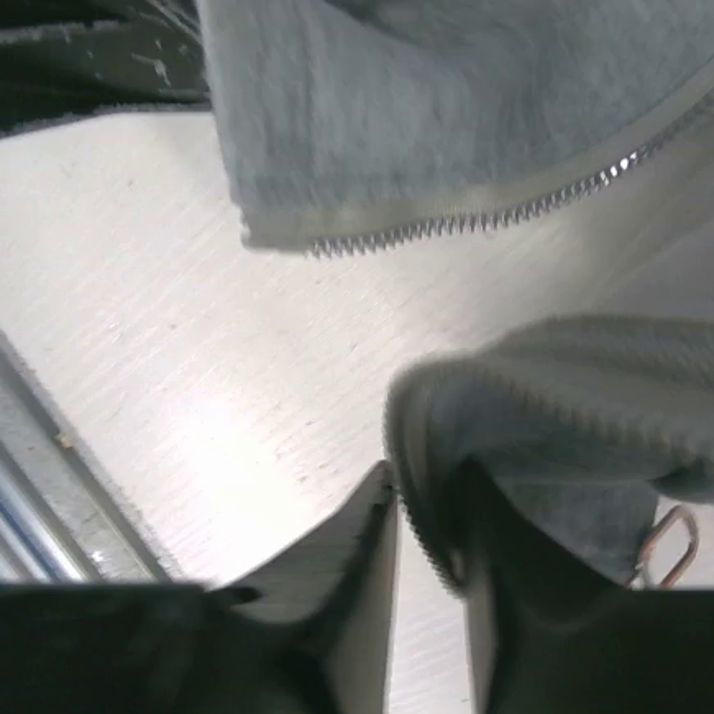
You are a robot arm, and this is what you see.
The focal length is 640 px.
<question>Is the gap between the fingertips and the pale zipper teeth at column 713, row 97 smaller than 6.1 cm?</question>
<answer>nope</answer>
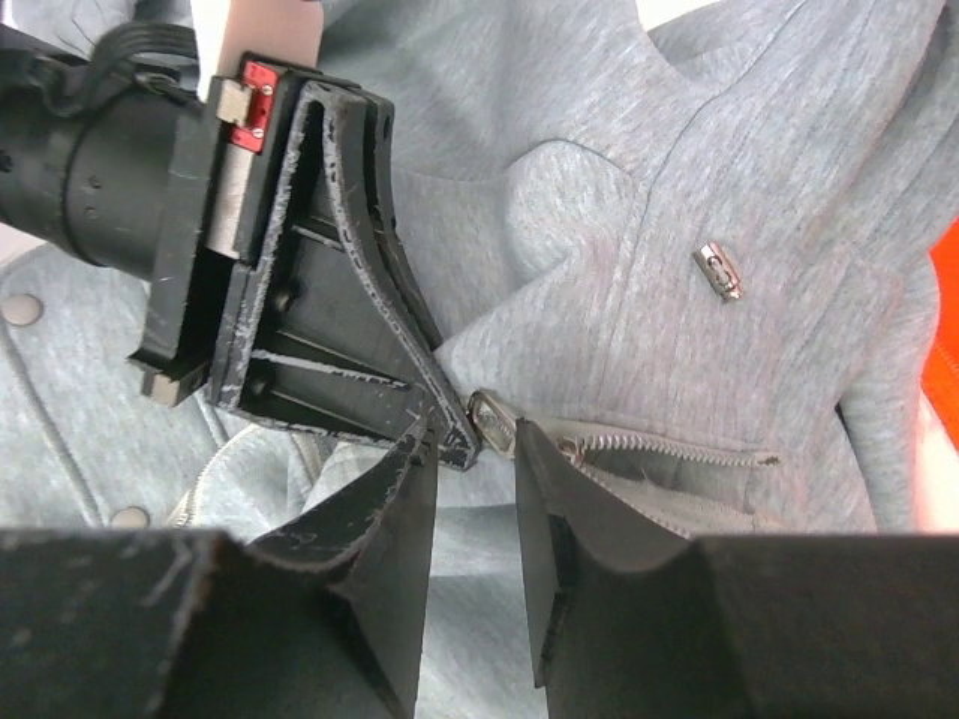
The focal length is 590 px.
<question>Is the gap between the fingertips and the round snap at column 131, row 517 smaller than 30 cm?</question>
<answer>yep</answer>
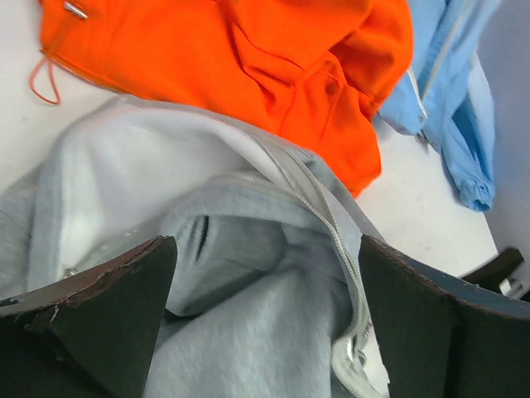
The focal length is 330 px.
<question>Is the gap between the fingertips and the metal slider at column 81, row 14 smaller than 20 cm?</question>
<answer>nope</answer>
